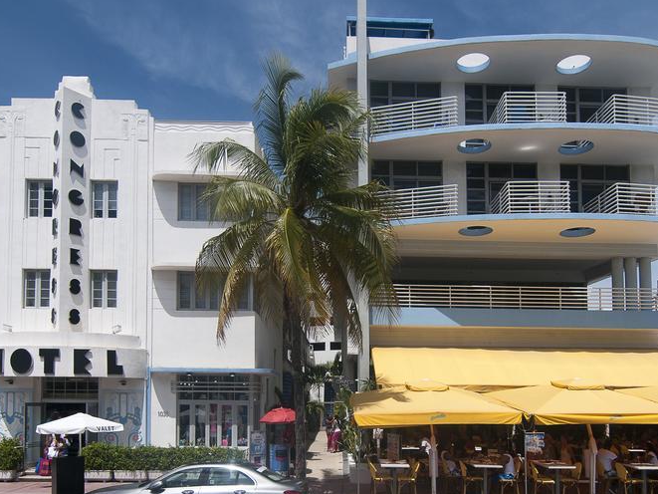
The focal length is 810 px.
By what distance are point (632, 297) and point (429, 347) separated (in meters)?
7.20

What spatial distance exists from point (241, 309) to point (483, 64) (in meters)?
11.7

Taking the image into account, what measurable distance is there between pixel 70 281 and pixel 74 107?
205 inches

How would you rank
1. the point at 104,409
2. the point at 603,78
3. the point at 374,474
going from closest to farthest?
the point at 374,474 → the point at 104,409 → the point at 603,78

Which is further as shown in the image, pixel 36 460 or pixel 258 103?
pixel 36 460

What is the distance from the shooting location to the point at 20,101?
24.8 m

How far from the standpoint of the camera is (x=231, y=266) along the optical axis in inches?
751

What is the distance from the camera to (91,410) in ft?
79.3

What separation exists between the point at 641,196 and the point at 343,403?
495 inches

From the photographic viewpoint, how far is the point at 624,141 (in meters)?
26.8

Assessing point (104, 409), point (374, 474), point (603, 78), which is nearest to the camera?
point (374, 474)

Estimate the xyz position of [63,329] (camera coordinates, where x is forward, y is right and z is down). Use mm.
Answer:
(23377, -7540, 2324)

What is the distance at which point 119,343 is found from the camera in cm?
2361

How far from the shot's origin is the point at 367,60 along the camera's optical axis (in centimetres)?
2754

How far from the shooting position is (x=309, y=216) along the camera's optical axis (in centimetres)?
1925

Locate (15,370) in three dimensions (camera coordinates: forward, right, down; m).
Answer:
(22.74, -8.62, 3.38)

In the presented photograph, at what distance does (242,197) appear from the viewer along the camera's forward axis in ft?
59.1

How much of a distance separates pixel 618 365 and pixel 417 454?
752 cm

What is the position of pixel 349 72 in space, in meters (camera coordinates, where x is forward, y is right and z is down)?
(28.18, 0.73, -6.11)

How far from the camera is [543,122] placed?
85.6 feet

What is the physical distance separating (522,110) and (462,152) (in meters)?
2.47

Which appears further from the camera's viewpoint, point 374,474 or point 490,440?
point 490,440

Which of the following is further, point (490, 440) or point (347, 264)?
point (490, 440)
